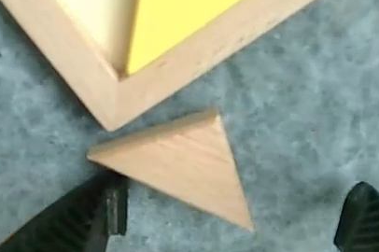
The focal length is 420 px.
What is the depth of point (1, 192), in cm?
11.5
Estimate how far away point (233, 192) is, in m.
0.108
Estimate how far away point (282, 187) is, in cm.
11.8
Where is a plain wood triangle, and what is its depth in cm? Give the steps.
Position in the image: (174, 160)
Edge pixels: (169, 194), (206, 110)
Span in pixels = sqrt((206 - 169)^2 + (194 - 110)^2) = 92 px
Actual span: about 2.3 cm
Depth = focal length * actual span / span in pixels = 420 * 2.3 / 92 = 10.5 cm
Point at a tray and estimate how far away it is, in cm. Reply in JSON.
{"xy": [34, 1], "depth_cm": 9.0}
